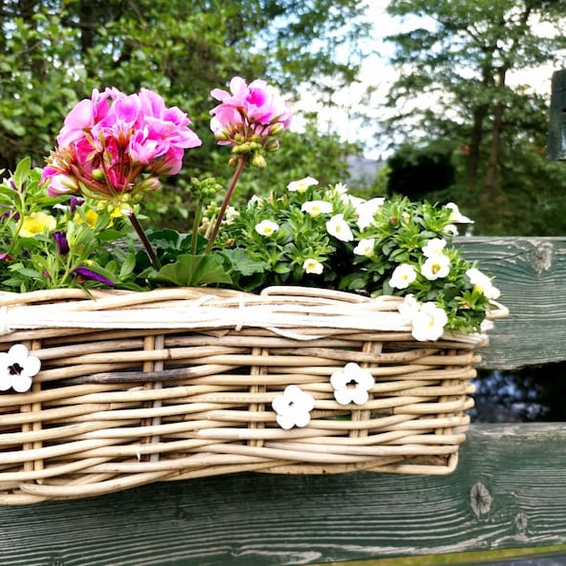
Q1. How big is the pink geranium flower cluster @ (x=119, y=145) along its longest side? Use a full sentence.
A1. In real life, the pink geranium flower cluster @ (x=119, y=145) is about 13.4 centimeters long.

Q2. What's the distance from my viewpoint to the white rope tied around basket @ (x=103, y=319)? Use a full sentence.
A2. Judging by eye, the white rope tied around basket @ (x=103, y=319) is 71.4 centimeters from the camera.

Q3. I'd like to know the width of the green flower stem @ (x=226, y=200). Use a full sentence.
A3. To fit around the green flower stem @ (x=226, y=200), the fingers should spread 0.6 centimeters.

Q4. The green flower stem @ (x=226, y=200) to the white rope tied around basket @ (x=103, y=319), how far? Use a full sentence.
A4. The direct distance between the green flower stem @ (x=226, y=200) and the white rope tied around basket @ (x=103, y=319) works out to 16.2 centimeters.

